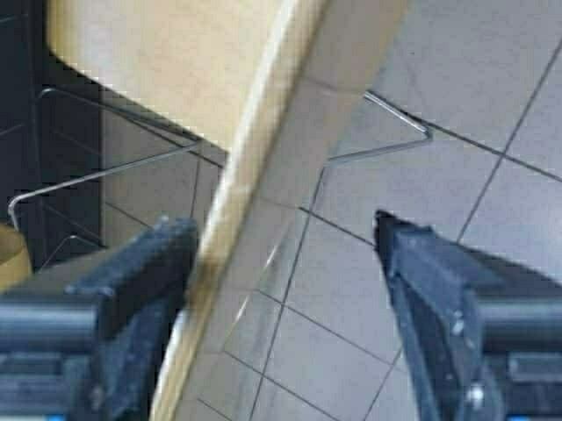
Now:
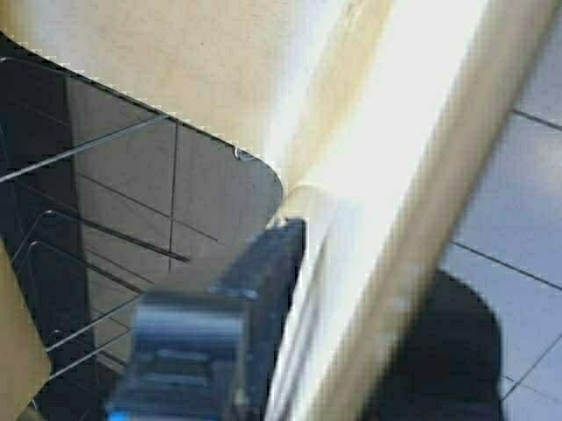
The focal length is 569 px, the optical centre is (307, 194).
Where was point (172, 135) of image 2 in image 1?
[194, 170]
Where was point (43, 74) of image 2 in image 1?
[83, 107]
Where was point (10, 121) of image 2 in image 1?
[49, 149]
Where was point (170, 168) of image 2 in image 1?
[190, 200]
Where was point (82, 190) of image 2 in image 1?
[107, 218]
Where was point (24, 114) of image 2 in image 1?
[61, 143]
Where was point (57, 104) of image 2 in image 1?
[93, 136]
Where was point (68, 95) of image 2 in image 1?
[103, 127]
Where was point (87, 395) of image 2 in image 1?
out of view
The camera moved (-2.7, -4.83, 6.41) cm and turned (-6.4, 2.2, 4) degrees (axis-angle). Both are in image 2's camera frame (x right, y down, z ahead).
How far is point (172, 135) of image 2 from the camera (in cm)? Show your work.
Same point in image 1: (194, 170)
Lens distortion: small
Without the rotation = (194, 170) rotated by (6.4, -2.2, -4) degrees = (166, 114)
Parallax in y = 114 − 135 = -21 px
Pixels from centre = 114 − 194 = -80 px
Depth = (focal length × move down − pixels from centre × move ahead) / parallax = (569 × (-4.83) − (-80) × 6.41) / (-21) = (-2748.27 − (-512.8)) / (-21) = -2235.47 / (-21) = 106.5 cm
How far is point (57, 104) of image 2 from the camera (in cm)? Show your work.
Same point in image 1: (93, 136)
Lens distortion: small
Without the rotation = (93, 136) rotated by (6.4, -2.2, -4) degrees = (58, 86)
Parallax in y = 86 − 104 = -18 px
Pixels from centre = 86 − 194 = -108 px
Depth = (focal length × move down − pixels from centre × move ahead) / parallax = (569 × (-4.83) − (-108) × 6.41) / (-18) = (-2748.27 − (-692.28)) / (-18) = -2055.99 / (-18) = 114.2 cm
